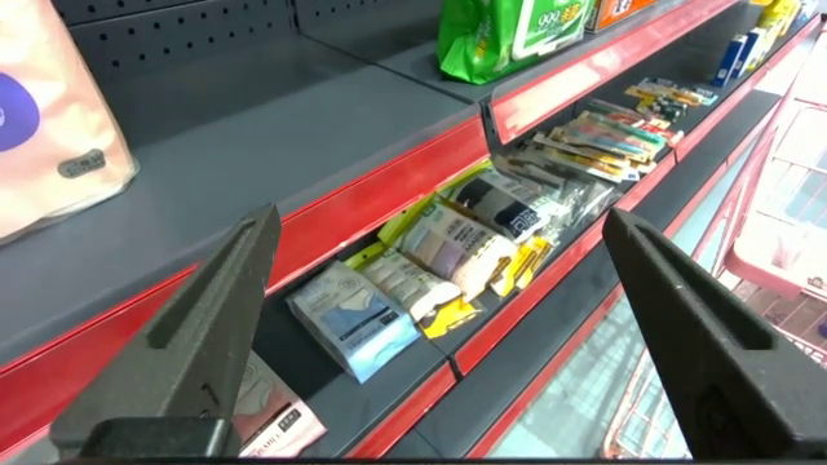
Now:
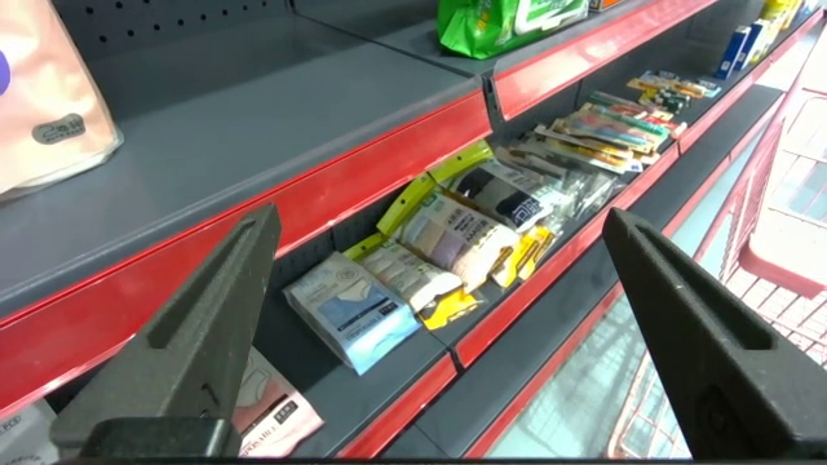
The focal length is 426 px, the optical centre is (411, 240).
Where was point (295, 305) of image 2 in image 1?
[298, 314]
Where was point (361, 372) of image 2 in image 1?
[362, 380]
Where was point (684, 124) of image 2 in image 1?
[680, 133]
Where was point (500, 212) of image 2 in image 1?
[499, 222]
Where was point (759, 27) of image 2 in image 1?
[755, 36]
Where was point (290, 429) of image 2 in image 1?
[293, 436]
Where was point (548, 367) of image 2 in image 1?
[549, 368]
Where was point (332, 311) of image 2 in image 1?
[334, 321]
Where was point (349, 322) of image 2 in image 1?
[351, 331]
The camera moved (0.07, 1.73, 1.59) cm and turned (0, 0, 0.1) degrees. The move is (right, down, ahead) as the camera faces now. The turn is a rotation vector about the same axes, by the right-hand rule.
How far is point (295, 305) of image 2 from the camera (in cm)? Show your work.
In image 1: (298, 314)
Lens distortion: small
Without the rotation = (298, 314) rotated by (0, 0, -0.1) degrees = (298, 314)
Disparity in y = 314 - 305 = 9 px, too small to triangulate
Estimated depth: about 69.2 cm
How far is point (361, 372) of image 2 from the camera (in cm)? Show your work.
In image 1: (362, 380)
Lens distortion: small
Without the rotation = (362, 380) rotated by (0, 0, -0.1) degrees = (362, 380)
Disparity in y = 380 - 372 = 8 px, too small to triangulate
Estimated depth: about 60.2 cm
